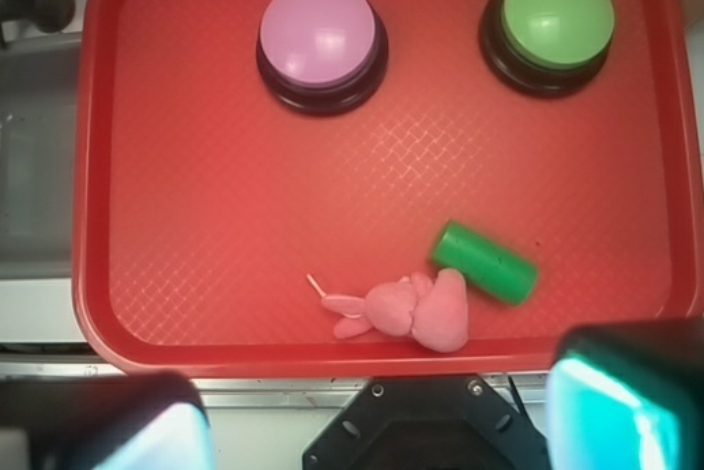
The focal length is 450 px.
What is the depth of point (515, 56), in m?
0.275
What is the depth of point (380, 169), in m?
0.295
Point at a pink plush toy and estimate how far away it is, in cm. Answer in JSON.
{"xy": [413, 308], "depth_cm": 26.6}
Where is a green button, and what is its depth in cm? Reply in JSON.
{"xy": [554, 25], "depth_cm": 26.4}
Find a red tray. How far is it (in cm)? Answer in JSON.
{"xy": [158, 177], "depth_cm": 29.6}
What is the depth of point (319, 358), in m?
0.279
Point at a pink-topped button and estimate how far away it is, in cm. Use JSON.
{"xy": [320, 45], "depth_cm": 26.8}
